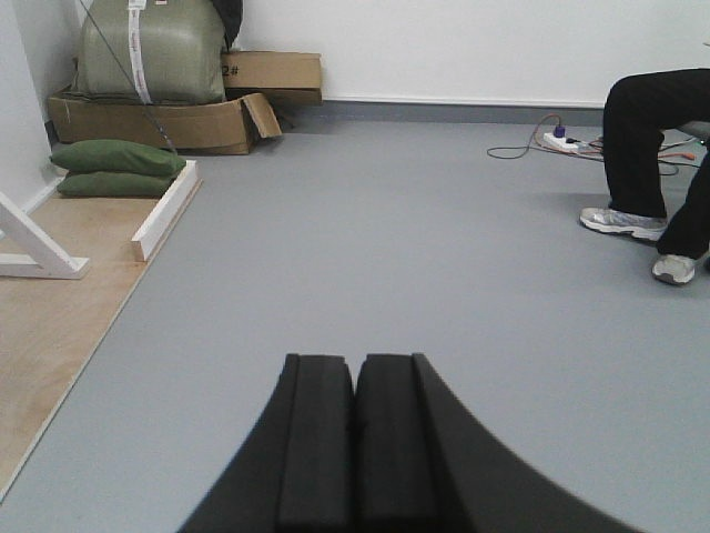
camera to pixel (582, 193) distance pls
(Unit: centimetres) It's 236.1 centimetres away.
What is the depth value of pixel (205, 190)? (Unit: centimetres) Around 229.8 centimetres.
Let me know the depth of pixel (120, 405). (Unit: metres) Maybe 1.297 metres.
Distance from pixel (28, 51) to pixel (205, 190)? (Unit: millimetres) Around 1051 millimetres, point to point.
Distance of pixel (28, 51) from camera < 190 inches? yes
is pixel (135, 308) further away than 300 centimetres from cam no
